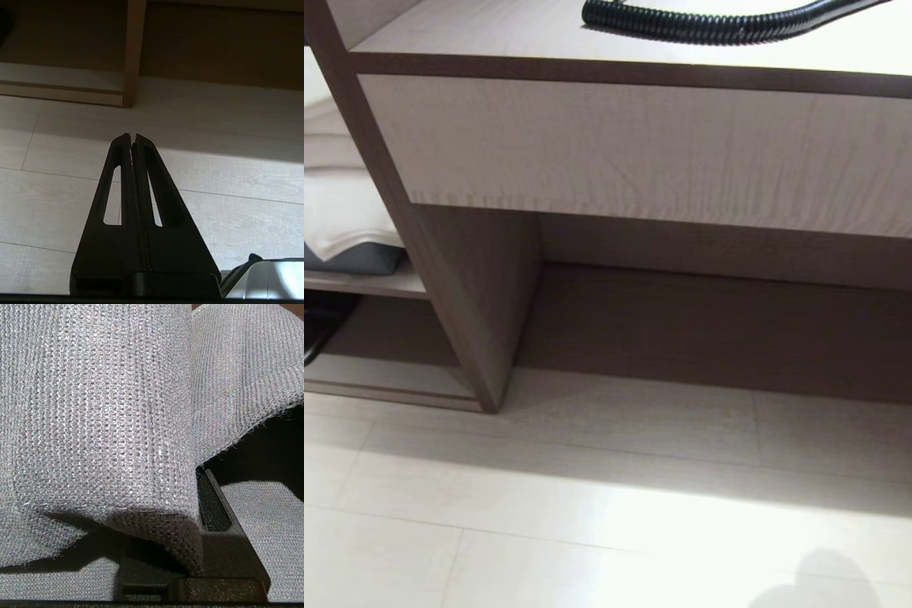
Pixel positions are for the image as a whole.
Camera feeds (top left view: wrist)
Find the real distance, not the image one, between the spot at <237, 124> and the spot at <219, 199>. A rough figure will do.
Around 25 centimetres
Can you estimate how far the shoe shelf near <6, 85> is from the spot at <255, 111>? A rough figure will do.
Around 77 centimetres
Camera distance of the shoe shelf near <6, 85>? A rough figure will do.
Around 78 centimetres
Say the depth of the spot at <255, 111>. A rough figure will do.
Around 91 centimetres
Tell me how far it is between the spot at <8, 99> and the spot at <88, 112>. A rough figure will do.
Around 27 centimetres
